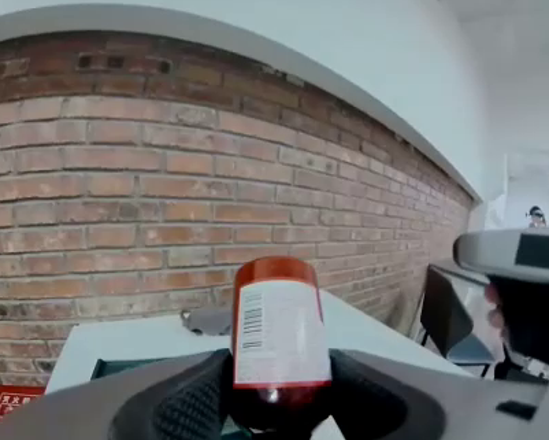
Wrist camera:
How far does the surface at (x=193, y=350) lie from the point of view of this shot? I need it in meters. ~0.372 meters
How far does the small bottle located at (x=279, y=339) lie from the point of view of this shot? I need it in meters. ~0.086 meters
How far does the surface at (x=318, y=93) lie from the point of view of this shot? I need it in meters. ~0.649 meters
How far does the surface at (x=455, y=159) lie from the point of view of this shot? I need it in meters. ~1.039 meters
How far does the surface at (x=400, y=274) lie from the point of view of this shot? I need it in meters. ~1.113 meters
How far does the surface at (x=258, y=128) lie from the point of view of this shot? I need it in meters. ~0.565 meters
